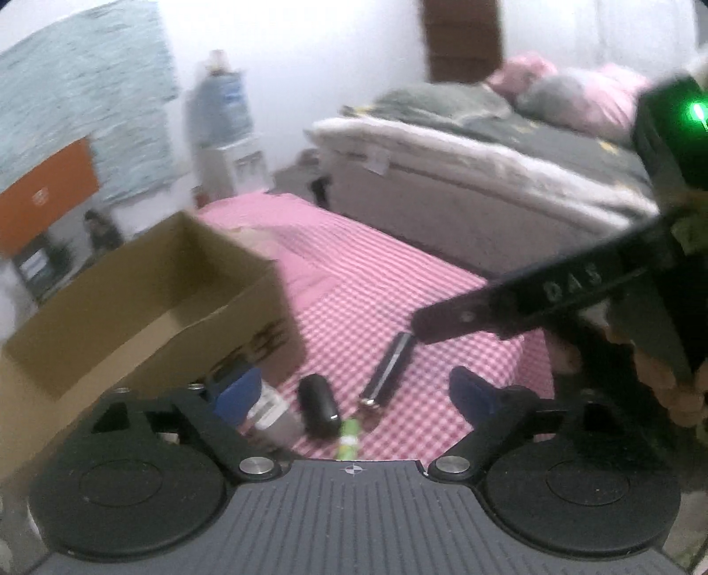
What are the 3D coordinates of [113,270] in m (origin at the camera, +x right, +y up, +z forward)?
(-0.265, 0.024, 0.290)

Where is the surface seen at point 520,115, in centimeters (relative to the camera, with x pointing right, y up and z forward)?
(49.7, 54.0, 82.9)

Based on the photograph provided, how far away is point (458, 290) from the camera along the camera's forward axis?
0.333m

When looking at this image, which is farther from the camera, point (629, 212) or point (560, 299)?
point (629, 212)

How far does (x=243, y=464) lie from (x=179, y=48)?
6.294 ft

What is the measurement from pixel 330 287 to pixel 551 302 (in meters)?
0.263

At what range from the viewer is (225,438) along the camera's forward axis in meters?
0.070

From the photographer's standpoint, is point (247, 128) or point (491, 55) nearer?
point (247, 128)

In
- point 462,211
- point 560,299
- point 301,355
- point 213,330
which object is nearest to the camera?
point 560,299

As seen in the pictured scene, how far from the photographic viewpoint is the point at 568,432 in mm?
65

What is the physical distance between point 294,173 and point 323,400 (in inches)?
74.38

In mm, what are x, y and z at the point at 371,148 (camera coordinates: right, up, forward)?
(30, 303, 661)

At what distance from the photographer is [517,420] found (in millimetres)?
76

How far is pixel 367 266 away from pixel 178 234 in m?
0.221

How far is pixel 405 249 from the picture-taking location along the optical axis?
0.395m

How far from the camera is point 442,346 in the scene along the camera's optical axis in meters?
0.280

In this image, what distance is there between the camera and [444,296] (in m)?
0.327

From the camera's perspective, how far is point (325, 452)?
8.56 inches

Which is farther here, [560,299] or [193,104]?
[193,104]

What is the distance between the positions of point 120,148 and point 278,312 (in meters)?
1.659

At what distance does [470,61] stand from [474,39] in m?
0.213

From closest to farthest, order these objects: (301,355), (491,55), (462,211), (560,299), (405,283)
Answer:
(560,299)
(301,355)
(405,283)
(462,211)
(491,55)

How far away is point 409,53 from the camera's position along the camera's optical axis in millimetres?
2244
